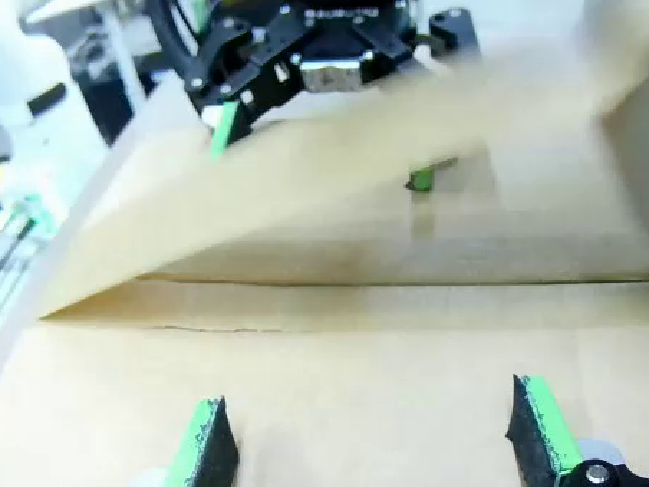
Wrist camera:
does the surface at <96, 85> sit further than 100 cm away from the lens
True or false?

True.

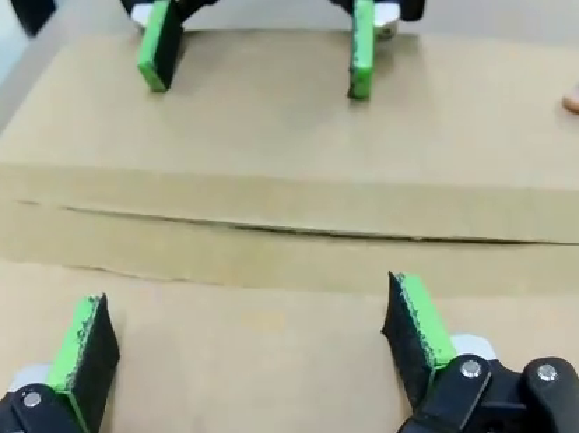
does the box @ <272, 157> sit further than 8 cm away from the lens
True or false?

True.

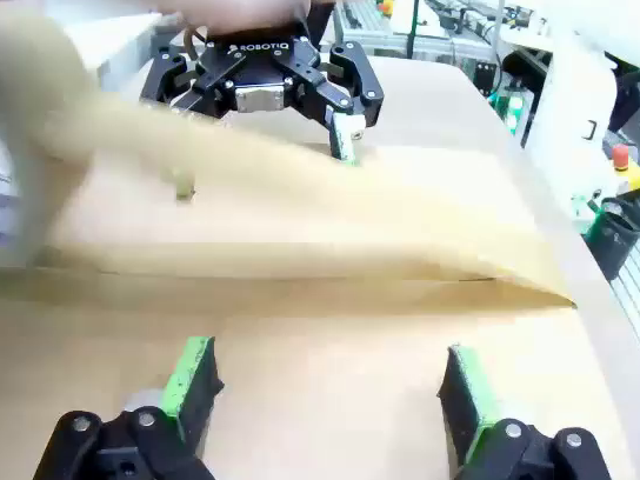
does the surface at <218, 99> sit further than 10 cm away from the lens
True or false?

True.

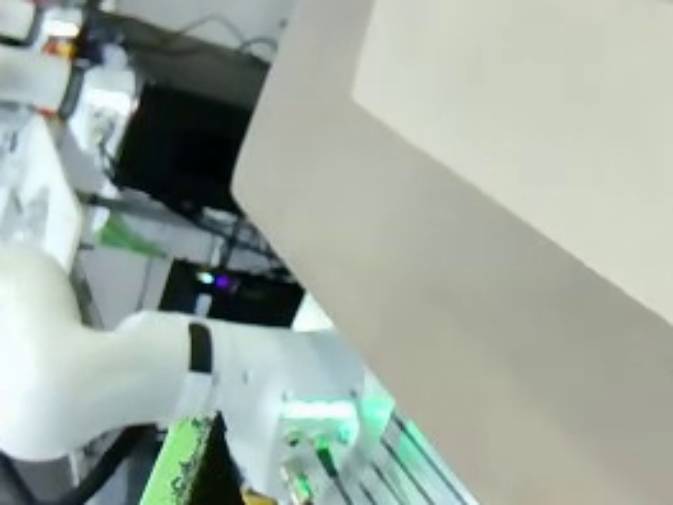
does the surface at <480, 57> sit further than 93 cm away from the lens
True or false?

False.

